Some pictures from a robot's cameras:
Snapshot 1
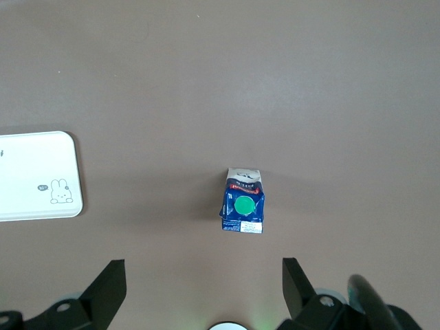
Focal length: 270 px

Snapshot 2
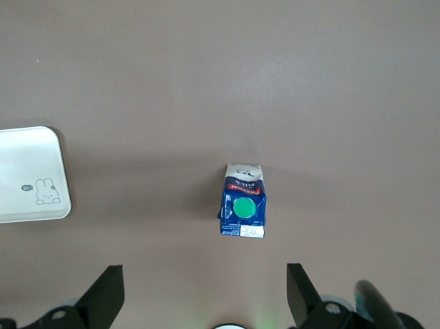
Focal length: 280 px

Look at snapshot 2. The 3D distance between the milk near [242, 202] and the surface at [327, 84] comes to 34.0 centimeters.
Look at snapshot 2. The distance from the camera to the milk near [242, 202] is 43.1 centimeters.
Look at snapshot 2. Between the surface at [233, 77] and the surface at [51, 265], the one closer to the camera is the surface at [233, 77].
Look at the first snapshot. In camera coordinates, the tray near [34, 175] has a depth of 67.2 centimeters.
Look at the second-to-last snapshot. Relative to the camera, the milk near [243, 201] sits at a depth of 45.7 centimeters.
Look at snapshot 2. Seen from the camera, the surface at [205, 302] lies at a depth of 69.8 centimeters.
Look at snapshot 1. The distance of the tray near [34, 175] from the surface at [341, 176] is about 77.0 centimeters.
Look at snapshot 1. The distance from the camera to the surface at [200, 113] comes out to 64.0 centimeters.
